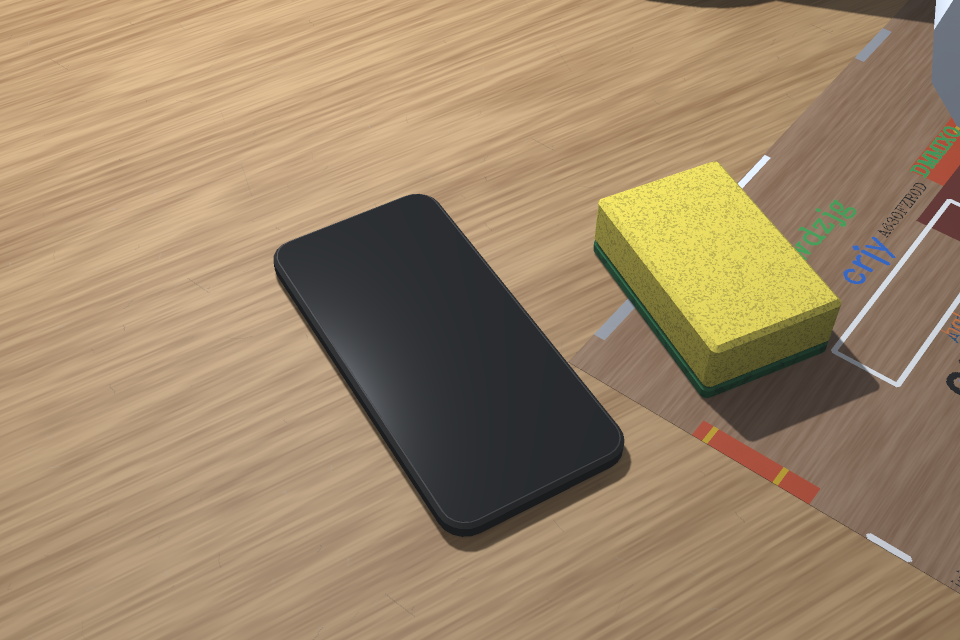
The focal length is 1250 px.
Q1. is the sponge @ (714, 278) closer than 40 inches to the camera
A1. Yes

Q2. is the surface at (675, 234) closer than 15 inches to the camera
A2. No

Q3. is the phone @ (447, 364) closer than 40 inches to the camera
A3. Yes

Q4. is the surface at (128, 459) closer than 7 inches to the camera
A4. No

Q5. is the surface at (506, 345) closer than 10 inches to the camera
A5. No

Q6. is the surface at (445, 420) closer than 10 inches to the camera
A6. No

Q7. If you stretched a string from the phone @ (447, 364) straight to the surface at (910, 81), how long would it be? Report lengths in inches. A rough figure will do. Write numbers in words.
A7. Eleven inches

